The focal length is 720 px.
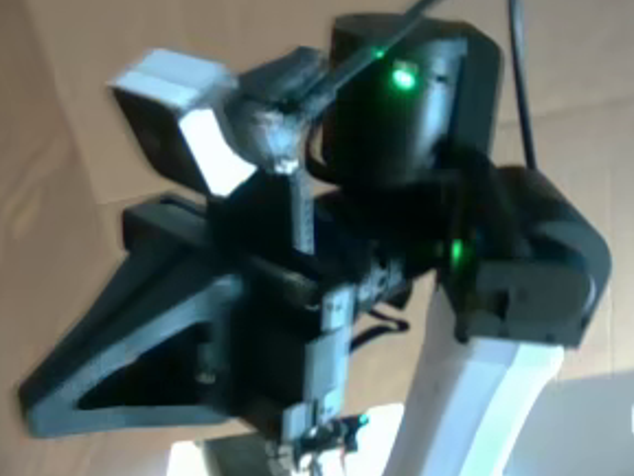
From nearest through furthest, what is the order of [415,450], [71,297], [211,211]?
[211,211] → [415,450] → [71,297]

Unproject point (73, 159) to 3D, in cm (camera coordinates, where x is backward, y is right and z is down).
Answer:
(-87.8, -30.4, -9.8)

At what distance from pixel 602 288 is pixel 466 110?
10.7 cm

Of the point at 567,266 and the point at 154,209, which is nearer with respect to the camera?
the point at 154,209

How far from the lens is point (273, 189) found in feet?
0.84

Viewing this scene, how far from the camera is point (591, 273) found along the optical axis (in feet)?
1.06

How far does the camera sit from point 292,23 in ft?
2.76

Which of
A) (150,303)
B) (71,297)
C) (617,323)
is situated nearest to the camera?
(150,303)

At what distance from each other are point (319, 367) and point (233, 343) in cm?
3.3

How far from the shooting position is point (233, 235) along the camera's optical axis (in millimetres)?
265

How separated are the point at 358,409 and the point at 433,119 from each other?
77.4 cm

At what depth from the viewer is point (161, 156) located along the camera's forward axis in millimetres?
246

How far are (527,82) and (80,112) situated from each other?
0.54 m

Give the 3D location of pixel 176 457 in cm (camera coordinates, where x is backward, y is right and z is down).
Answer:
(-104.3, -21.2, 33.1)

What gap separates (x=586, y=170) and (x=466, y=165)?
66.2cm

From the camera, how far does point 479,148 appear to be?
309mm

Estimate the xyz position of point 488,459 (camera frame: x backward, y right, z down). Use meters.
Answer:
(-0.388, 0.093, 0.121)

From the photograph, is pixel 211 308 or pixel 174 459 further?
pixel 174 459

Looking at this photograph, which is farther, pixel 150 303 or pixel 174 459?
pixel 174 459

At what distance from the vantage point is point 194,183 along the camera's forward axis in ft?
0.81

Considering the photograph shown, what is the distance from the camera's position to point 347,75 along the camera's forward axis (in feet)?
0.84

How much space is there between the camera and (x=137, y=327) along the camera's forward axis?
0.756 ft

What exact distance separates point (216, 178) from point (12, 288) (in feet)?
1.53
